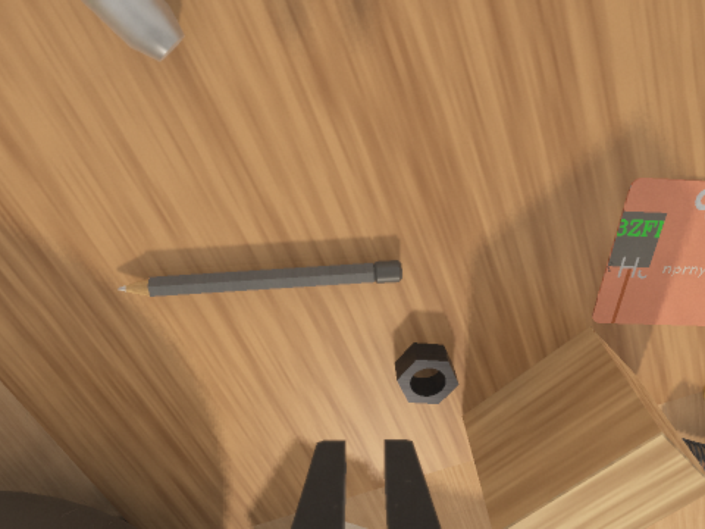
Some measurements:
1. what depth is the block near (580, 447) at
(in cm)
17.1 cm
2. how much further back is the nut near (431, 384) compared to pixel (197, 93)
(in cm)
4.6 cm
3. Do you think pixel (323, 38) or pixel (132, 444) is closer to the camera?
pixel (323, 38)
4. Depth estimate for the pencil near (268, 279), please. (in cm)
18.2 cm
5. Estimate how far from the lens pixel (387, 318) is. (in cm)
19.8 cm
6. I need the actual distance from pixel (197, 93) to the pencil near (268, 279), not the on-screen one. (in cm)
5.9 cm
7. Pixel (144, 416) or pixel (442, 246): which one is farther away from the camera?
pixel (144, 416)
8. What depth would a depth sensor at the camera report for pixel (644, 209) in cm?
17.9 cm
